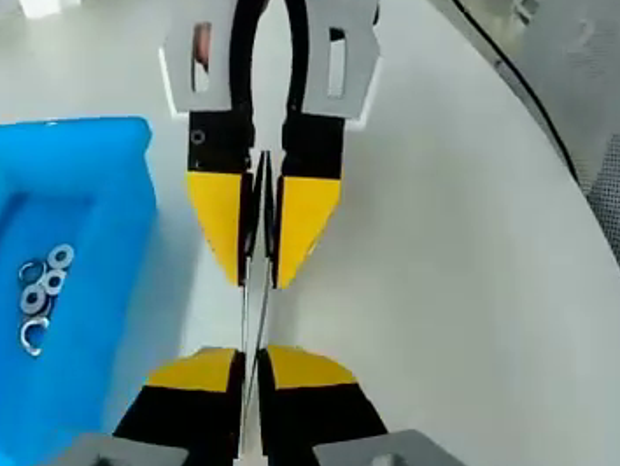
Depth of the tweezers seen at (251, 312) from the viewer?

155 millimetres

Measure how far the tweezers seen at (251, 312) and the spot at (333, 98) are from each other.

93 millimetres

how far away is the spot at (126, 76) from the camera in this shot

275 millimetres

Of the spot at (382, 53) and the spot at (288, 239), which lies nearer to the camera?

the spot at (288, 239)

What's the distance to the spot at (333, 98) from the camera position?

124 millimetres

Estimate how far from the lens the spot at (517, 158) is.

234 millimetres

